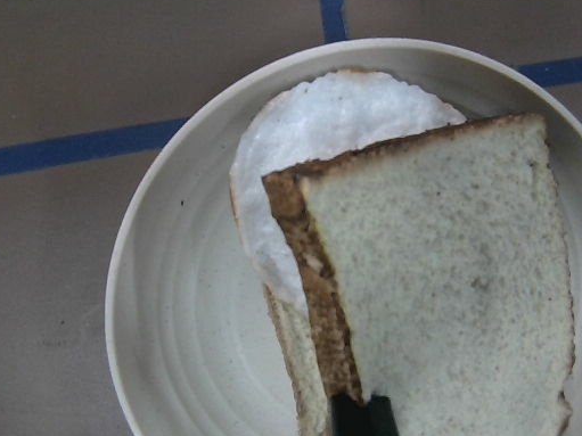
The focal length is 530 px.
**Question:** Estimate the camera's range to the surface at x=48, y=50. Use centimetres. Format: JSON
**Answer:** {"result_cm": 19.9}

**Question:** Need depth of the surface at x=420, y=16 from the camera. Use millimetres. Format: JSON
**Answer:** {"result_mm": 204}

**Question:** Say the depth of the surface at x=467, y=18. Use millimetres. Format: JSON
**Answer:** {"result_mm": 205}

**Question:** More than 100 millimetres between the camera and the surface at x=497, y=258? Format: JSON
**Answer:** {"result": true}

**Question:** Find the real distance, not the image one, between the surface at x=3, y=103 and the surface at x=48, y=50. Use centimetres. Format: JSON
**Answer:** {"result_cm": 2.5}

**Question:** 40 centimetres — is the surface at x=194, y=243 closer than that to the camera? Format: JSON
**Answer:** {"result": true}

